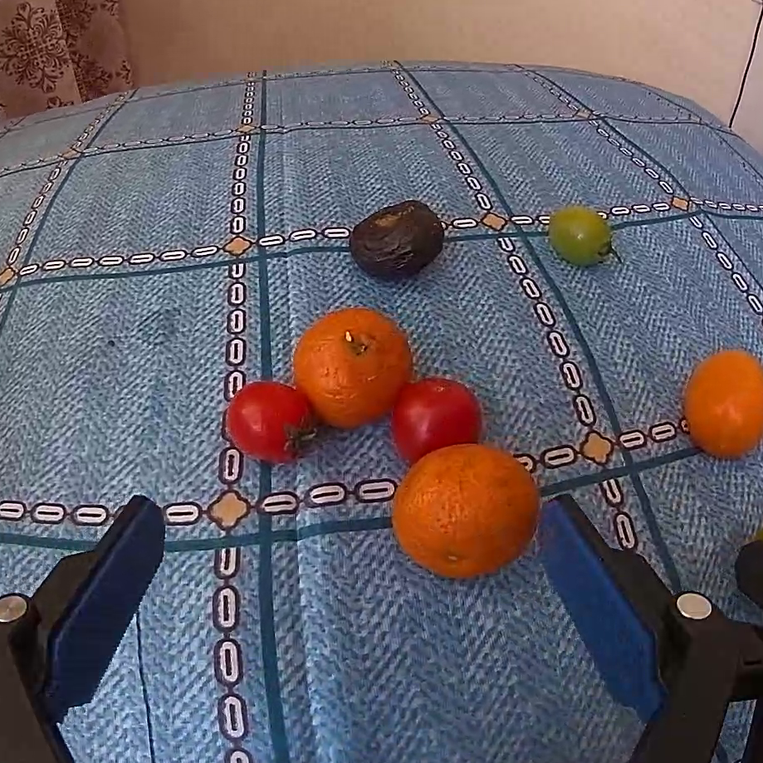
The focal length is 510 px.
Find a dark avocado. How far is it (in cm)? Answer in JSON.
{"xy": [401, 237], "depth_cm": 19.8}
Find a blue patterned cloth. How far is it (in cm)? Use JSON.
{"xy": [309, 713], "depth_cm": 11.2}
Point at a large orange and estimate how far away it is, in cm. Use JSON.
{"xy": [466, 507], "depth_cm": 11.7}
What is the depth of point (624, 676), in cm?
6.5
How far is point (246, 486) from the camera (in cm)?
15.7
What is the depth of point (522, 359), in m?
0.186
